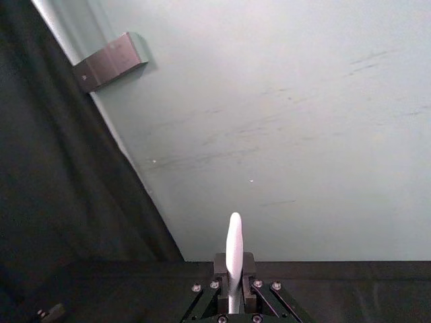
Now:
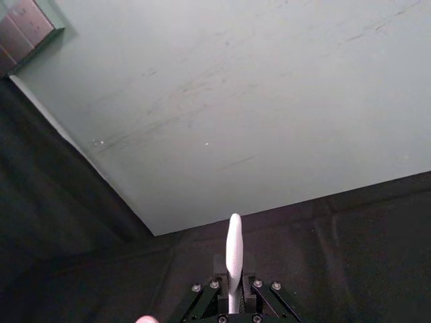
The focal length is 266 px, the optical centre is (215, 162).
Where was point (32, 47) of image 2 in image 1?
[117, 74]
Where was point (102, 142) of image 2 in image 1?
[154, 161]
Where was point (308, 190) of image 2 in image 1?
[341, 242]
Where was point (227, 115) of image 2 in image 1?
[276, 160]
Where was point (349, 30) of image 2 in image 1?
[408, 106]
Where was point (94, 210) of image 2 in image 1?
[134, 221]
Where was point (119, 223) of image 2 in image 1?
[153, 237]
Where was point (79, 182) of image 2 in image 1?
[126, 193]
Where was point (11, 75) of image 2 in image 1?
[91, 92]
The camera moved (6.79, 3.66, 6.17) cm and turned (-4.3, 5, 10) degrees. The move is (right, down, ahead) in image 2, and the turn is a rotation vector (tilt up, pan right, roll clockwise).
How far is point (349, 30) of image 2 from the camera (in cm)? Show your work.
Match in image 1: (408, 106)
Lens distortion: small
Without the rotation = (408, 106) rotated by (4.3, -5, -10) degrees = (365, 59)
Disparity in y = 59 − 30 = 29 px
Pixels from centre = 59 − 162 = -103 px
Depth = (focal length × move down − pixels from centre × move ahead) / disparity = (266 × 3.66 − (-103) × 6.17) / 29 = (973.56 − (-635.51)) / 29 = 1609.07 / 29 = 55.5 cm
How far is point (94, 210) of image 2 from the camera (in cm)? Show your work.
Match in image 1: (134, 221)
Lens distortion: small
Without the rotation = (134, 221) rotated by (4.3, -5, -10) degrees = (120, 217)
Disparity in x = 120 − 94 = 26 px
Pixels from centre = 120 − 215 = -95 px
Depth = (focal length × move right − pixels from centre × move ahead) / disparity = (266 × 6.79 − (-95) × 6.17) / 26 = (1806.14 − (-586.15)) / 26 = 2392.29 / 26 = 92.0 cm
